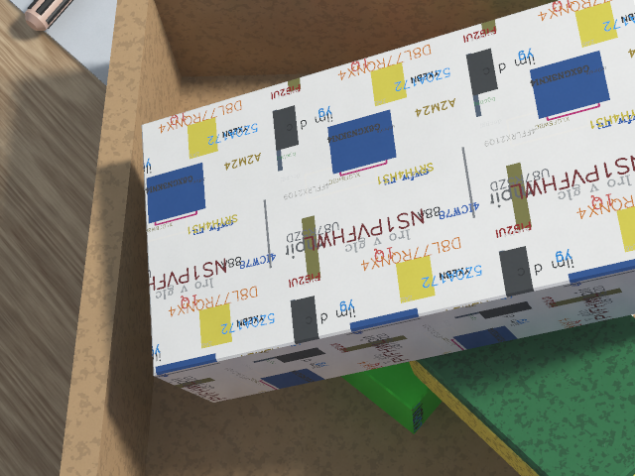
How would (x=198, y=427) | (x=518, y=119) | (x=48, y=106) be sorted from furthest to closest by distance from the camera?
(x=48, y=106), (x=198, y=427), (x=518, y=119)

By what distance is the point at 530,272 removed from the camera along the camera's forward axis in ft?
1.301

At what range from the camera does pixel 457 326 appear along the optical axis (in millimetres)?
421

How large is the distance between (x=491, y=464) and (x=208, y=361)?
14.2 cm

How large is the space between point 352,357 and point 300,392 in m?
0.091

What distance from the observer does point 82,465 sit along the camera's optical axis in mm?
449

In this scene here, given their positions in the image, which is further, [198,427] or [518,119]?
[198,427]

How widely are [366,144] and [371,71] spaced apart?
0.028m

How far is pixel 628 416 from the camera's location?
16.56 inches

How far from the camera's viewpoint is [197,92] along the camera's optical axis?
0.598m

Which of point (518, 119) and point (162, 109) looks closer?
point (518, 119)

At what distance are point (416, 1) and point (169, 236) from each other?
0.166 meters

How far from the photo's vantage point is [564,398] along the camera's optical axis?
432 millimetres

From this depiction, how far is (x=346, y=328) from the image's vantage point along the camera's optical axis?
415 mm

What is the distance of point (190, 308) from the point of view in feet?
1.450

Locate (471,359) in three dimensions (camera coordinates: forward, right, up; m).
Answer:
(0.454, 0.057, -0.045)

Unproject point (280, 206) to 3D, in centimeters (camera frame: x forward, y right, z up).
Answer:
(44.1, -1.3, 1.1)

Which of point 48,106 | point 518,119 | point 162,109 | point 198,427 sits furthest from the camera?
point 48,106

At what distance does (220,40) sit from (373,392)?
183 mm

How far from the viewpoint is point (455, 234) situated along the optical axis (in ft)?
1.348

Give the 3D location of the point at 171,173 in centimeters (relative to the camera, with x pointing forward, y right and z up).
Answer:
(46.5, -5.5, 2.5)

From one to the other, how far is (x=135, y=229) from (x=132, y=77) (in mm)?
65

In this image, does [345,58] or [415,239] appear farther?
[345,58]
